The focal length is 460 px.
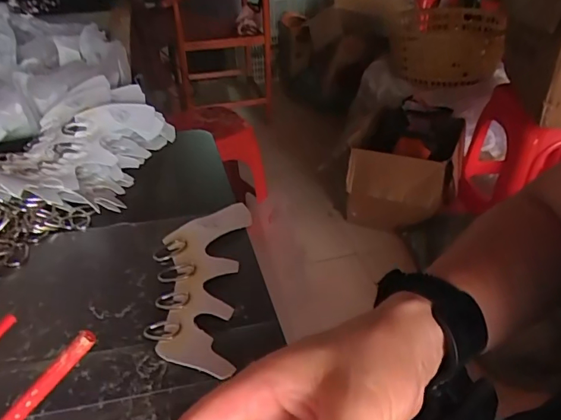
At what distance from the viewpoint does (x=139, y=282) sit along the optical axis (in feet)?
1.338

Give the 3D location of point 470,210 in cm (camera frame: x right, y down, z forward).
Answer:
(69.4, 0.3, 170.0)

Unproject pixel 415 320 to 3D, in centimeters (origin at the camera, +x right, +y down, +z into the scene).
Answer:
(6.4, 5.2, 22.0)

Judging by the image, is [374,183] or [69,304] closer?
[69,304]

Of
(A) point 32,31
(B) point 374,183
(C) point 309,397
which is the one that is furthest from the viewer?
(B) point 374,183

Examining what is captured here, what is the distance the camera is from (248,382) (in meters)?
0.197

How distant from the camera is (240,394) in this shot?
19.4 cm

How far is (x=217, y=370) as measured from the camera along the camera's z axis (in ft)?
1.052

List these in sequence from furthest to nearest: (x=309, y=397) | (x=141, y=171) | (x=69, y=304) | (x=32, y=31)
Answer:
1. (x=32, y=31)
2. (x=141, y=171)
3. (x=69, y=304)
4. (x=309, y=397)

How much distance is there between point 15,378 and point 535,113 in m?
1.610

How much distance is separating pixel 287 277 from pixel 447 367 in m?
1.326

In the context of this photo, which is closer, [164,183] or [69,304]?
[69,304]

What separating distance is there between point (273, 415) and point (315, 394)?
2.1cm

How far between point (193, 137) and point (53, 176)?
22.5 centimetres

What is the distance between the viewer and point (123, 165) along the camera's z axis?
567 mm

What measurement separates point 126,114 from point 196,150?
0.420 ft

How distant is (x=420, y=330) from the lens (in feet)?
0.717

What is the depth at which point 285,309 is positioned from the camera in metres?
1.541

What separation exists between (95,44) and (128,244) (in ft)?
1.621

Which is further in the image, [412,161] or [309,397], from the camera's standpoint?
[412,161]

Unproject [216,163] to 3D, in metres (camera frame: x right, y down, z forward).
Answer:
(-0.091, -0.067, 0.663)

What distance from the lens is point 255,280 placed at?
0.408 meters

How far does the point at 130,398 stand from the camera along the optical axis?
313 mm
